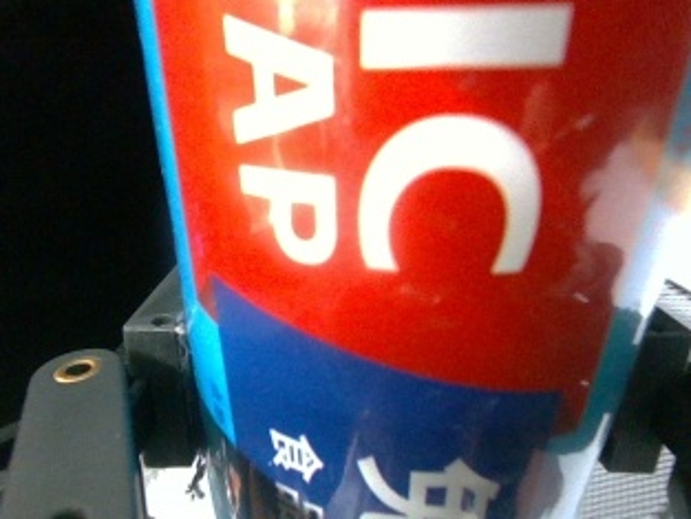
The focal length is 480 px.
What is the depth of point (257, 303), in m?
0.048
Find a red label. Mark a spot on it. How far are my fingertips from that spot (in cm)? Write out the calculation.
Where the fingertips would meet: pixel (370, 281), depth ≈ 11.2 cm
Red label: pixel (420, 131), depth ≈ 3.6 cm
Ahead = object depth - fingertip depth = 3.6 - 11.2 = -7.6 cm
Right of the fingertips ≈ -0.2 cm
Down from the fingertips ≈ -1.6 cm
Distance = √(ahead² + right² + down²) = √((-7.6)² + (-0.2)² + (-1.6)²) = 7.8 cm
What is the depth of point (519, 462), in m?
0.054
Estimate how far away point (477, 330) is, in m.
0.044
